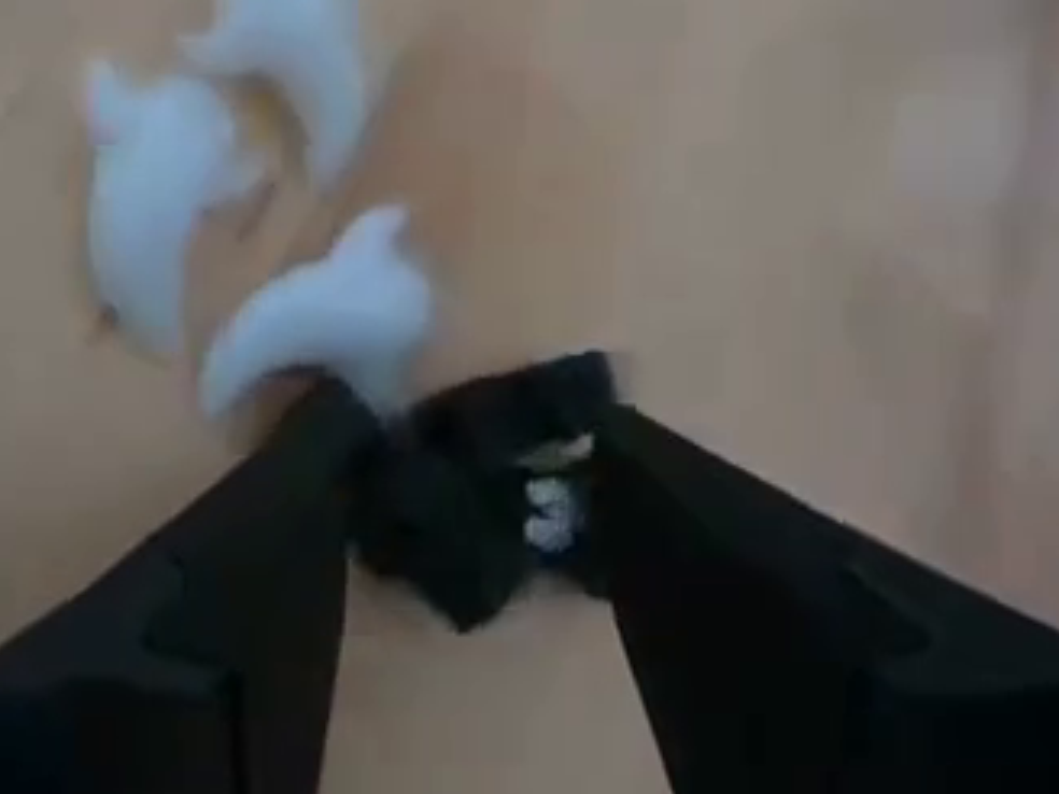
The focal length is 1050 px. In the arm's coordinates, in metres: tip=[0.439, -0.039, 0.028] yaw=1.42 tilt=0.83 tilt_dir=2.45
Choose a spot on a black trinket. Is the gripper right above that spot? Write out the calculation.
Black trinket: pixel (482, 498)
Going straight down, the gripper lands at: (391, 476)
Gap right in the picture: about 0.011 m
Gap up in the picture: about -0.002 m
Picture right, in the arm's axes = (cos(yaw), sin(yaw)) = (cos(1.42), sin(1.42)) = (0.150, 0.989)
Picture up, in the arm's axes = (-sin(yaw), cos(yaw)) = (-0.989, 0.150)
Move = gap right * picture right + gap up * picture up = 0.011 * (0.150, 0.989) + (-0.002) * (-0.989, 0.150) = (0.004, 0.011) m
Target = tip + move = (0.439, -0.039) + (0.004, 0.011) = (0.443, -0.028) m
Distance to move = sqrt(0.004^2 + 0.011^2) = 0.012 m
Lined up (within 0.02 m)? 0.012 < 0.02, so yes
